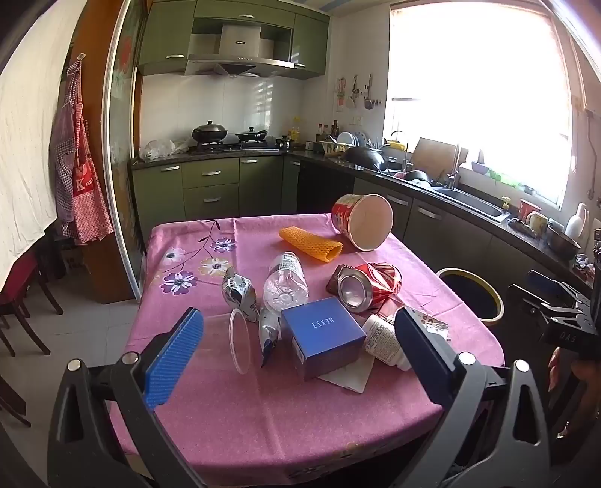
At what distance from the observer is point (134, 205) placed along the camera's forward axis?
4.798 ft

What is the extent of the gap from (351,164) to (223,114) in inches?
56.29

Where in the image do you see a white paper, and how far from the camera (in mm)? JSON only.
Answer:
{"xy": [348, 377], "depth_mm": 245}

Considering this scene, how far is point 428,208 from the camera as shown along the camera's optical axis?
0.87 m

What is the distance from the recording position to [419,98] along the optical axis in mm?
1279

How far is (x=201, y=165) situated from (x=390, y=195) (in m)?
1.35

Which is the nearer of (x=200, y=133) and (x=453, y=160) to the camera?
(x=453, y=160)

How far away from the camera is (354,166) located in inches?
50.00

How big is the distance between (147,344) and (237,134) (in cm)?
203.6

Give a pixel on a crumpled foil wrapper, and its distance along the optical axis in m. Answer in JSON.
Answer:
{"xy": [237, 289], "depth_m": 0.289}

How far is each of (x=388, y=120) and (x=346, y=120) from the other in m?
0.45

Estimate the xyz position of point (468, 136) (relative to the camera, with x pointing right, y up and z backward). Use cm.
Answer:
(109.2, 70.8, -105.8)

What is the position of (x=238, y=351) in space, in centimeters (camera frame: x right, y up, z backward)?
(-7.8, -13.6, -27.2)

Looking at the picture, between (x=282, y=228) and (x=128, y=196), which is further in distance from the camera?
(x=128, y=196)

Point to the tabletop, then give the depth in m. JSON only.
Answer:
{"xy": [263, 413], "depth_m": 0.198}

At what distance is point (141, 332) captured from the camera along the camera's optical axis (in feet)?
0.88

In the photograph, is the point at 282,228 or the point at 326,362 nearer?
the point at 326,362

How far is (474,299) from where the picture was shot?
53.7 cm

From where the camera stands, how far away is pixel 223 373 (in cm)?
23.8

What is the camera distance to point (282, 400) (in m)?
0.22
